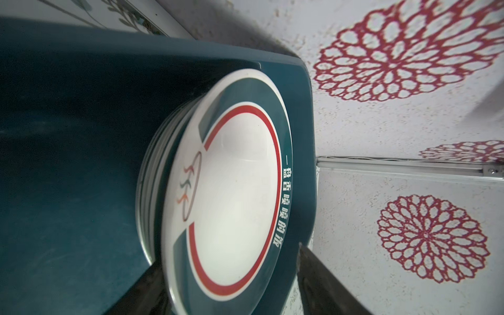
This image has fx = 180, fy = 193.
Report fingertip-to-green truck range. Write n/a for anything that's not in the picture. n/a
Find the top plate and give the pixel. Write n/a for anything that's not in the picture. <237, 191>
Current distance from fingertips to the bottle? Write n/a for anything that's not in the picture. n/a
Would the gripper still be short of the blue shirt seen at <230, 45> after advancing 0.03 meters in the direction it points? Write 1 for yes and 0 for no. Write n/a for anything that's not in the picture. n/a
